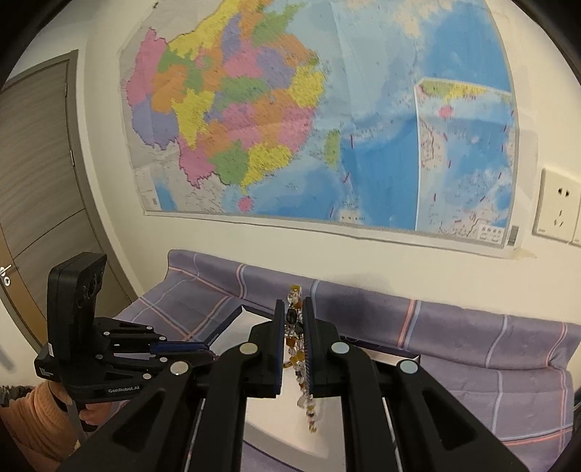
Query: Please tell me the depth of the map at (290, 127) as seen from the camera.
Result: About 26.7 cm
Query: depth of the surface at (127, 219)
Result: About 81.1 cm
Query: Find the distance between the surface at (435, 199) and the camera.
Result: About 22.0 cm
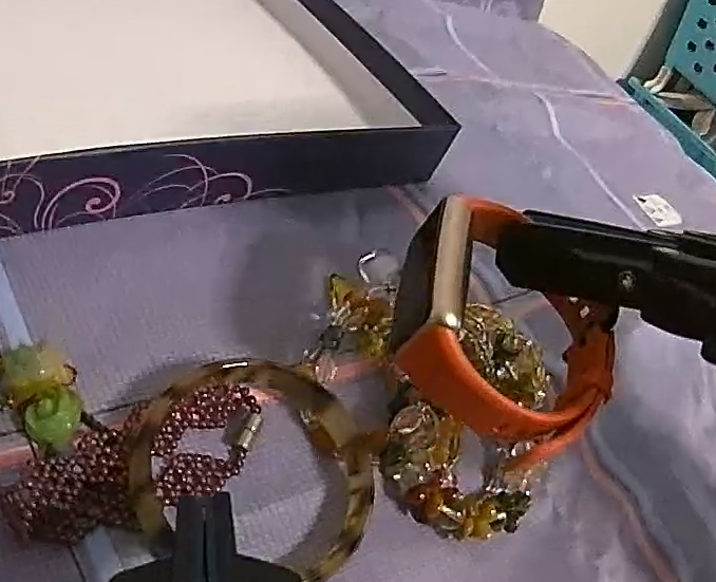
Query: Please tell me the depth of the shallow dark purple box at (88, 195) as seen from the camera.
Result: About 18.1 cm
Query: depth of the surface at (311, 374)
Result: About 18.9 cm
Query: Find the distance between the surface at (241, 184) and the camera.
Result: About 21.8 cm
